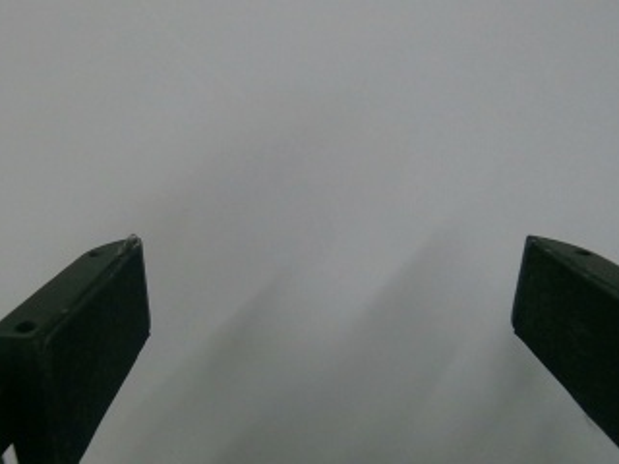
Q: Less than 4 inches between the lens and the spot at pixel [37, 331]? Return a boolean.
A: True
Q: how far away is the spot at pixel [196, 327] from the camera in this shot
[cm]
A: 12.9 centimeters
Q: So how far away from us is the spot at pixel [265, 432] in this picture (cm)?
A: 11.4 centimeters
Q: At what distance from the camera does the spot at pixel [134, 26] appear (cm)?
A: 20.2 centimeters
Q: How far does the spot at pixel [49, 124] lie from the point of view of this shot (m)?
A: 0.177 meters
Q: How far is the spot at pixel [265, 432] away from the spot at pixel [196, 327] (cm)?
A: 3.7 centimeters
